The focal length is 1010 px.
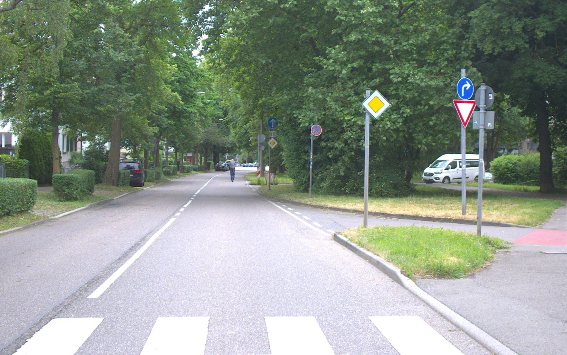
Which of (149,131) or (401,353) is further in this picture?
(149,131)

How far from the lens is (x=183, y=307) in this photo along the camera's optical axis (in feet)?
34.6

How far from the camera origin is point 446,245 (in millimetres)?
15672

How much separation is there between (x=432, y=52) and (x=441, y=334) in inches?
1514

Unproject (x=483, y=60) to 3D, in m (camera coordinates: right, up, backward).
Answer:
(7.53, 4.21, -37.79)

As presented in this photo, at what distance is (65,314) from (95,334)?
1.24 m

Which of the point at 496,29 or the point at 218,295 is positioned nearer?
the point at 218,295

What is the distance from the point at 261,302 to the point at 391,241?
617cm

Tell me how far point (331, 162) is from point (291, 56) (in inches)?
405

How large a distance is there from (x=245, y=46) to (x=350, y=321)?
137ft

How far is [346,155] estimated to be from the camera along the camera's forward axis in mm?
43519

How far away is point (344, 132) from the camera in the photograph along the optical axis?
1579 inches

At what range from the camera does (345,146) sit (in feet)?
131

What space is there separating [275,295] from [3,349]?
401 cm

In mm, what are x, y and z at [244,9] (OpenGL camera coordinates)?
(-1592, 6916, -42928)

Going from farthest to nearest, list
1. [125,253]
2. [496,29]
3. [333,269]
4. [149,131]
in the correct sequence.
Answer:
[149,131] > [496,29] > [125,253] > [333,269]

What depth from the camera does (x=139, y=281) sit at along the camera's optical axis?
1287 cm

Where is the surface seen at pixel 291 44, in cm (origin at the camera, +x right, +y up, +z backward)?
(53, 662, -5213)

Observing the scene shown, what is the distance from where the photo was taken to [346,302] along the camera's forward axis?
1102cm

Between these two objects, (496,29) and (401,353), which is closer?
(401,353)

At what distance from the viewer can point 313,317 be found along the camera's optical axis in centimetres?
997

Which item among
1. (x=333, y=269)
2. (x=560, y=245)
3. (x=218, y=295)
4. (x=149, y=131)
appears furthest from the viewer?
(x=149, y=131)

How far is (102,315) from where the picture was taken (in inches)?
394
